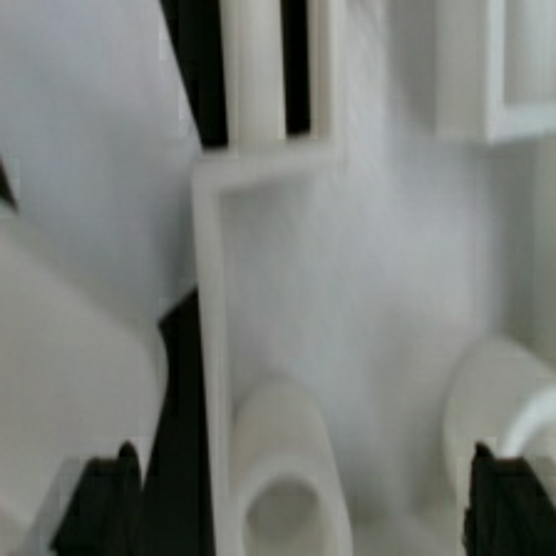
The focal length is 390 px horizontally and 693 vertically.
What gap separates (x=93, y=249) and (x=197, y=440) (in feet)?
0.173

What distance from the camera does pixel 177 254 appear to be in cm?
13.5

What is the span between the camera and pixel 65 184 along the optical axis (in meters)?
0.128

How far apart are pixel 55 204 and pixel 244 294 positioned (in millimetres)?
64

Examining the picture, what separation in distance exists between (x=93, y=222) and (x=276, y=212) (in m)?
0.061

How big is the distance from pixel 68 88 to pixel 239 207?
58 millimetres

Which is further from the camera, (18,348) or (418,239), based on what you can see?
(418,239)

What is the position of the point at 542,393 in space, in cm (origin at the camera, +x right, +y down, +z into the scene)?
(9.2, 2.4, 13.8)

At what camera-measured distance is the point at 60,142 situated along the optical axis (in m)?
0.127

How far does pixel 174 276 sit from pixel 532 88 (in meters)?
0.129

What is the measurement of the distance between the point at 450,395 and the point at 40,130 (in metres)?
0.154

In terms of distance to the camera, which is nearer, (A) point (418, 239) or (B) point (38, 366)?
(B) point (38, 366)

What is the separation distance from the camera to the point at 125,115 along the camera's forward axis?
0.419ft

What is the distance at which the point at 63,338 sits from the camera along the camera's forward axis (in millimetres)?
122

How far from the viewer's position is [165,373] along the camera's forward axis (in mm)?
132

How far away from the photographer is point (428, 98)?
0.452 feet

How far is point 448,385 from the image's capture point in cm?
15.2

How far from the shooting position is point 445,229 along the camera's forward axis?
0.144 metres

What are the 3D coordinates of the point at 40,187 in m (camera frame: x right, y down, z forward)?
(-0.078, -0.016, 0.127)

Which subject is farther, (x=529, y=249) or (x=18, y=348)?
(x=529, y=249)

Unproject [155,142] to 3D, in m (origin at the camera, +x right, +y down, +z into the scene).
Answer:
(-0.042, -0.024, 0.129)
